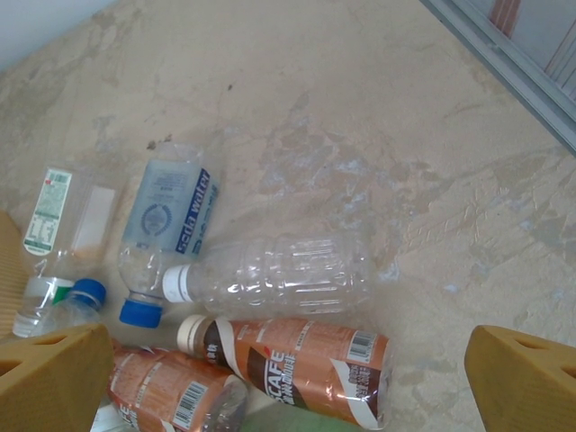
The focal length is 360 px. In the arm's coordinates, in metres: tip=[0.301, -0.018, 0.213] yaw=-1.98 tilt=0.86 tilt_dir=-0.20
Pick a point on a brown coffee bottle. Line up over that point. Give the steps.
Brown coffee bottle: at (297, 364)
Where the gripper would land: (345, 347)
Offset right in the picture ~ -0.030 m
Offset up in the picture ~ -0.011 m
Picture right, in the arm's axes = (cos(yaw), sin(yaw)) = (cos(-1.98), sin(-1.98)) = (-0.398, -0.917)
Picture up, in the arm's axes = (-sin(yaw), cos(yaw)) = (0.917, -0.398)
Move = offset right * picture right + offset up * picture up = -0.030 * (-0.398, -0.917) + (-0.011) * (0.917, -0.398) = (0.002, 0.032) m
New position = tip + move = (0.301, -0.018) + (0.002, 0.032) = (0.303, 0.014) m
Distance to move = sqrt(0.002**2 + 0.032**2) = 0.032 m
Lined up before moving (within 0.02 m)? 0.032 >= 0.02, so no
